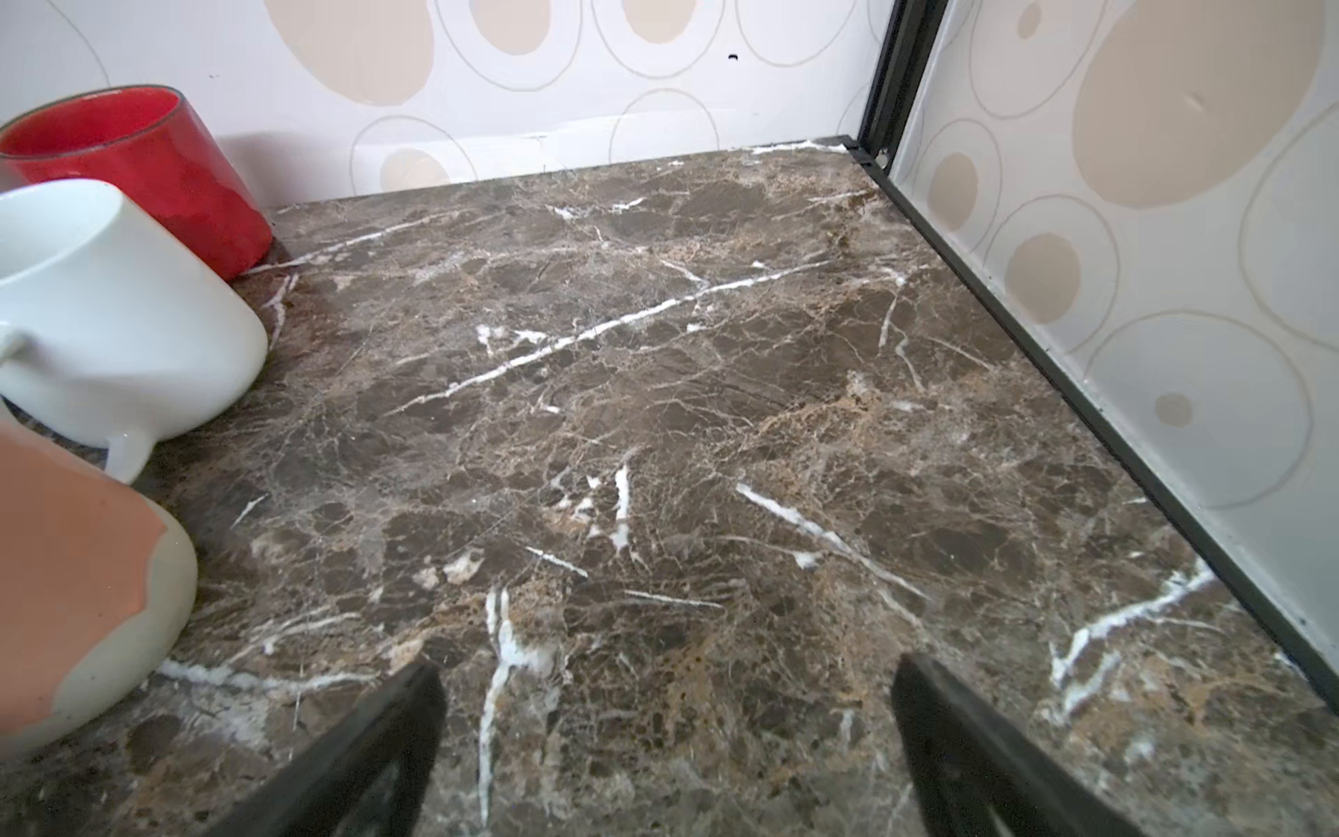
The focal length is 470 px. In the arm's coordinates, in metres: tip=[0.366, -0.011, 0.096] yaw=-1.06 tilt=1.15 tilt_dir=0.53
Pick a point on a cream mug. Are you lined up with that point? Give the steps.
Cream mug: pixel (132, 344)
Going straight down, the gripper lands at: (671, 739)
Error right in the picture ≈ -0.231 m
Error up in the picture ≈ 0.130 m
Picture right, in the arm's axes = (cos(yaw), sin(yaw)) = (cos(-1.06), sin(-1.06)) = (0.489, -0.872)
Picture up, in the arm's axes = (-sin(yaw), cos(yaw)) = (0.872, 0.489)
Move = error right × picture right + error up × picture up = -0.231 × (0.489, -0.872) + 0.130 × (0.872, 0.489) = (0.000, 0.265) m
Target = tip + move = (0.366, -0.011) + (0.000, 0.265) = (0.366, 0.254) m
Length of the move = √(0.000² + 0.265²) = 0.265 m
Lined up (within 0.02 m)? 0.265 ≥ 0.02, so no
